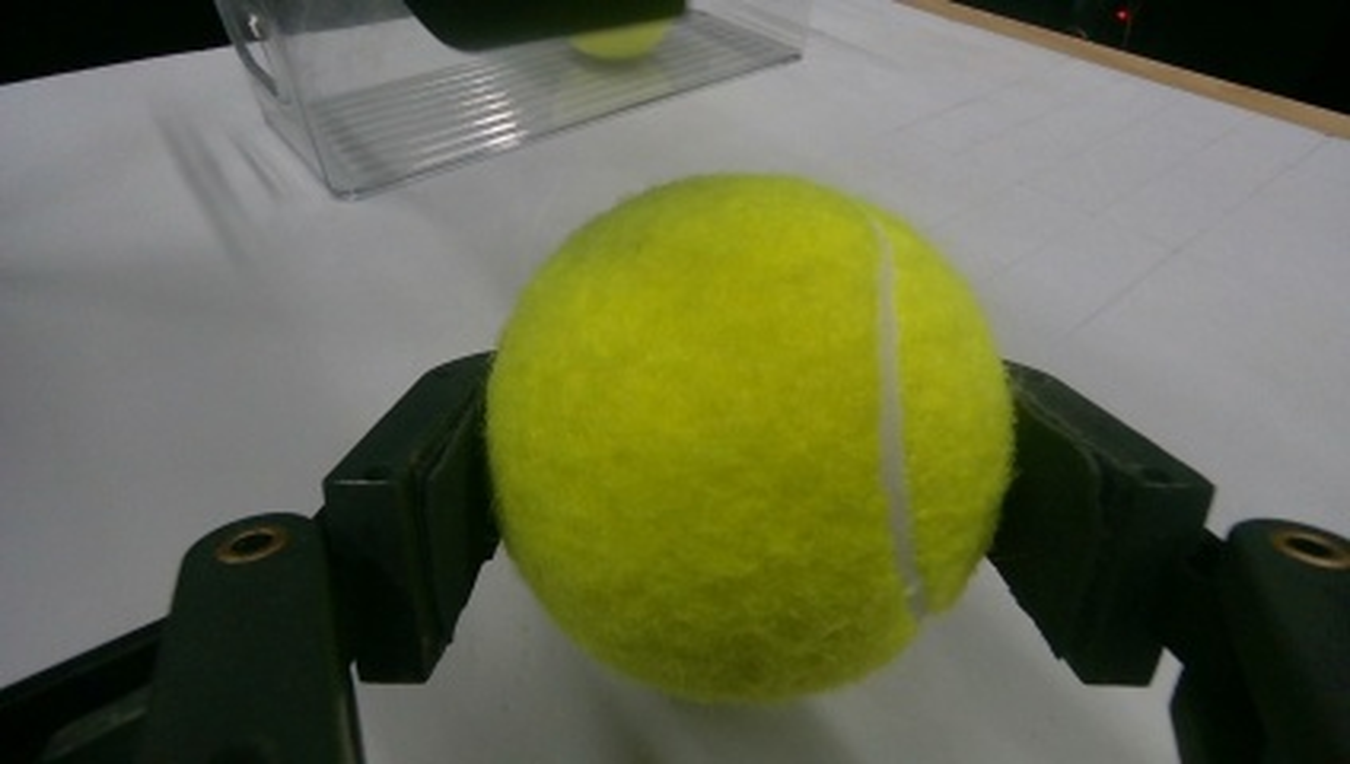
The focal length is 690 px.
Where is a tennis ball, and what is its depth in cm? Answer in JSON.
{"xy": [753, 405], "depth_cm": 5.1}
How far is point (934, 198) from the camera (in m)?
0.26
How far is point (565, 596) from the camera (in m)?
0.06
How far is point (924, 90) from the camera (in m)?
0.33
